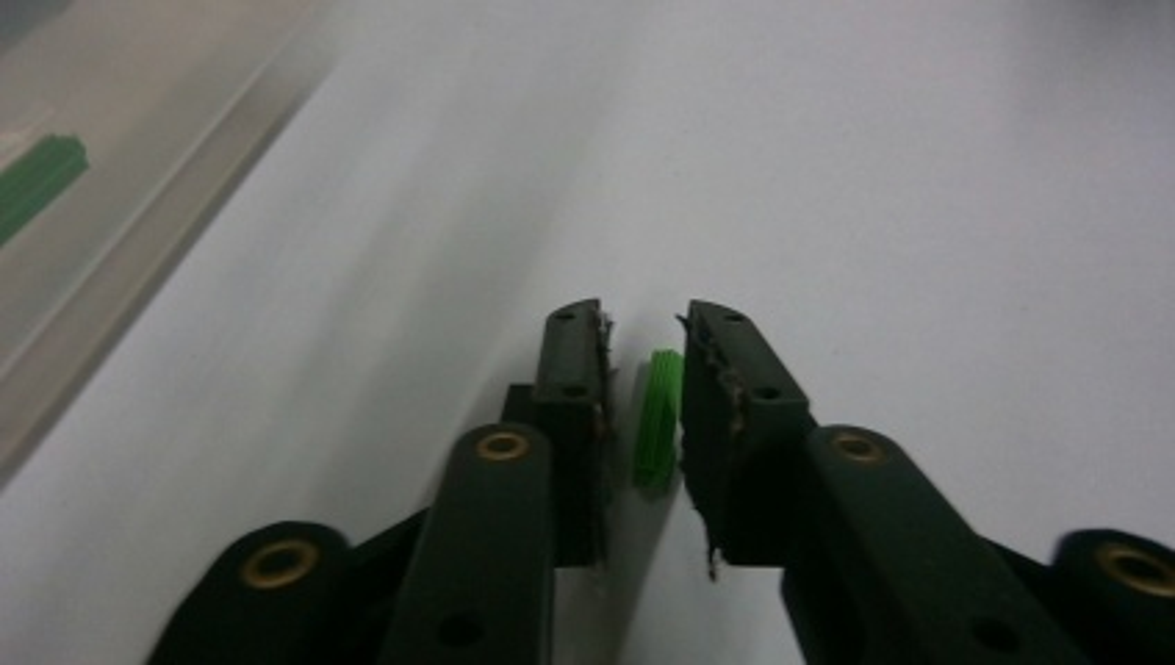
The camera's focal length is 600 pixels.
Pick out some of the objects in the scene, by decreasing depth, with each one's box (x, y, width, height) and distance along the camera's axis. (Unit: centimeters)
- clear plastic container: [0, 0, 338, 477], 13.4 cm
- green block: [632, 349, 52, 141], 10.9 cm

